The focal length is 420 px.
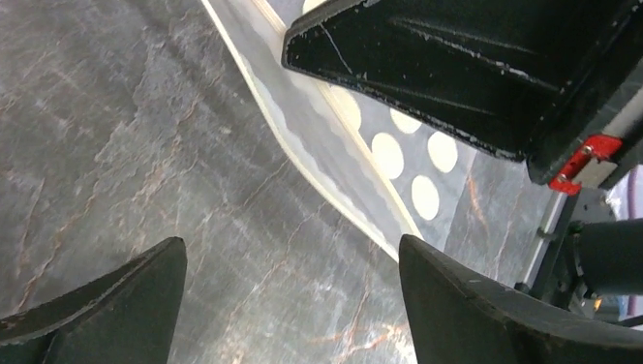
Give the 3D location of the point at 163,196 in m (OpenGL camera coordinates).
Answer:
(-0.069, -0.006, -0.177)

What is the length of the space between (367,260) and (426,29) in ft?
0.489

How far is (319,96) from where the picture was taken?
0.797 ft

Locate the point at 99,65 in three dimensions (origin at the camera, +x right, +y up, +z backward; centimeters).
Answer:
(-9.4, 4.9, -17.2)

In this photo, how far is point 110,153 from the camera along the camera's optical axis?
168 millimetres

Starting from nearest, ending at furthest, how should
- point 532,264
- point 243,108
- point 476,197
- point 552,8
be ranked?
point 552,8
point 243,108
point 476,197
point 532,264

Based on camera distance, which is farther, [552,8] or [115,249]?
[115,249]

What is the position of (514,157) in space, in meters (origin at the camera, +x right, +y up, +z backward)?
(0.056, 0.007, -0.126)

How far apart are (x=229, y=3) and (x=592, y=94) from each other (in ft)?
0.577

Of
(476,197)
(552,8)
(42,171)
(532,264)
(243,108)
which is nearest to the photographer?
(552,8)

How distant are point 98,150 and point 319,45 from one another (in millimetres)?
101

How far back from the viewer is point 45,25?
0.163m

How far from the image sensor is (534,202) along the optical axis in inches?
14.53

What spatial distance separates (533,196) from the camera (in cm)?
37.0

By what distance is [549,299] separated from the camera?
0.334 m

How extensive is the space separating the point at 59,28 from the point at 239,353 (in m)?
0.158

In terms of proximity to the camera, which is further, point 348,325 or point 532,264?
point 532,264

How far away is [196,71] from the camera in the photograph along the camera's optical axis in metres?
0.199

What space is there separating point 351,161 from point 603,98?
0.155 meters

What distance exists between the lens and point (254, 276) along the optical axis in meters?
0.195

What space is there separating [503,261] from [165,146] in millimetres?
261

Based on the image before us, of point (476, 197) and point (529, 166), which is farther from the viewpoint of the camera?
point (476, 197)

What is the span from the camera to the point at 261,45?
0.225 metres
